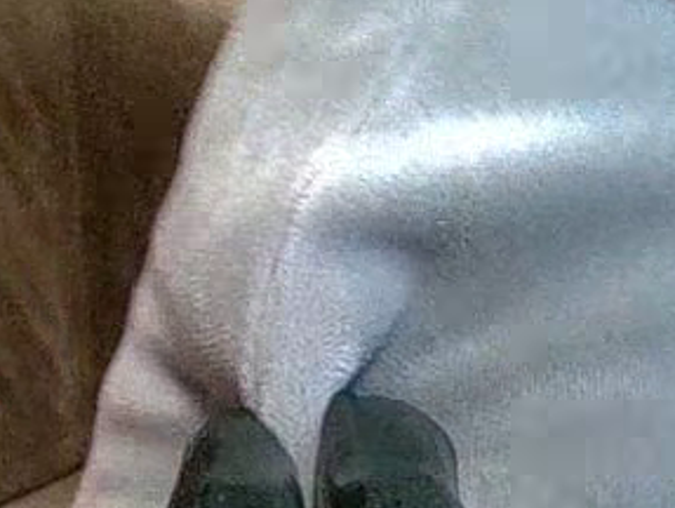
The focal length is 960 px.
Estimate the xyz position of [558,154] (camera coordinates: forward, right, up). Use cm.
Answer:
(10.7, 2.3, 1.0)

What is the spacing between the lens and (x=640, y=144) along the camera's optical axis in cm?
10.8

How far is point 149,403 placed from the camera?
115 mm

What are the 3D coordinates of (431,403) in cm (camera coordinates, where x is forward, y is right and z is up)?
(10.4, 1.0, -1.6)

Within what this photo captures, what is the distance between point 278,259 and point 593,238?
34 millimetres

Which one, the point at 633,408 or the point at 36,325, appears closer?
the point at 633,408

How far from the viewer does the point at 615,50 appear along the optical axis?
10.9 cm

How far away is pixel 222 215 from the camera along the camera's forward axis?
0.109 metres

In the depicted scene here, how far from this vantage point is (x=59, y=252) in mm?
627

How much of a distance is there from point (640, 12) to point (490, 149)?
0.022m

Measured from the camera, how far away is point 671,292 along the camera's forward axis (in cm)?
10.7

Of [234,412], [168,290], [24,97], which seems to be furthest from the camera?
[24,97]

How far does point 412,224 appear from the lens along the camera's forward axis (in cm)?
10.3

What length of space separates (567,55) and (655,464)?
4.5cm

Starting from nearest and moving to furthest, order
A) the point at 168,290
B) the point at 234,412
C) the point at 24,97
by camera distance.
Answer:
the point at 234,412 < the point at 168,290 < the point at 24,97

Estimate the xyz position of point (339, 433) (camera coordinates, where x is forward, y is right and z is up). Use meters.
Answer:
(0.087, 0.000, -0.016)

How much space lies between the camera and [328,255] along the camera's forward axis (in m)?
0.101

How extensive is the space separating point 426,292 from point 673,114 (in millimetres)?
32

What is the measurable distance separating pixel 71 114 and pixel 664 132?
55.4cm

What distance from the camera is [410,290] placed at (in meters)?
0.104

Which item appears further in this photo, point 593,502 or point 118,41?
point 118,41

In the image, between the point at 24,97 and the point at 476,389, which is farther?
the point at 24,97
